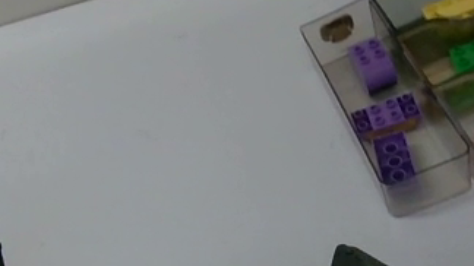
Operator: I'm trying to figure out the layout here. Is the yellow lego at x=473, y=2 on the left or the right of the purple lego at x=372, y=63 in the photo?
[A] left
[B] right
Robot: B
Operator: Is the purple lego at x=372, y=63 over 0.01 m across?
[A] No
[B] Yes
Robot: B
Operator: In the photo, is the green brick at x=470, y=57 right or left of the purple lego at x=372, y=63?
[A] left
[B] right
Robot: B
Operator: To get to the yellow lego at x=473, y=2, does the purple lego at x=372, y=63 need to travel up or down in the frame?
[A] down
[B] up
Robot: B
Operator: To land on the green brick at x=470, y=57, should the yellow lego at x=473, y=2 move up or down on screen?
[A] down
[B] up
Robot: A
